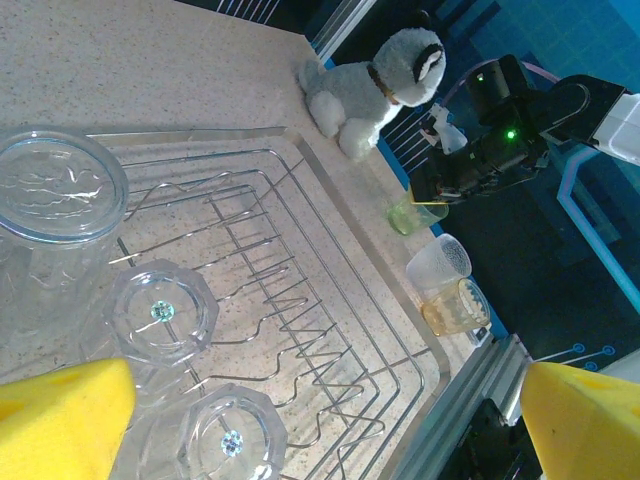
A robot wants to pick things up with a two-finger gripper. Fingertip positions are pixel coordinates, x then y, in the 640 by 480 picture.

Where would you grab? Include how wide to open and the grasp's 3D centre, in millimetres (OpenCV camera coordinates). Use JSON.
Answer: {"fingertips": [[93, 279], [200, 372]], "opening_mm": 88, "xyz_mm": [-109, 56, 246]}

